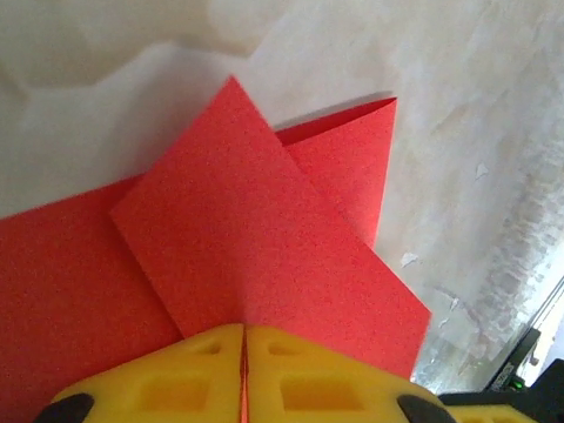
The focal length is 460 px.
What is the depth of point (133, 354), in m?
0.075
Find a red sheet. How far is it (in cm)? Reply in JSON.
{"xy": [39, 299], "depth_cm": 6.0}
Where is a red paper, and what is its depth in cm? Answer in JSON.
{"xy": [234, 239], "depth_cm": 8.0}
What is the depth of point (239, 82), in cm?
7.2
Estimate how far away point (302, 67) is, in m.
0.082
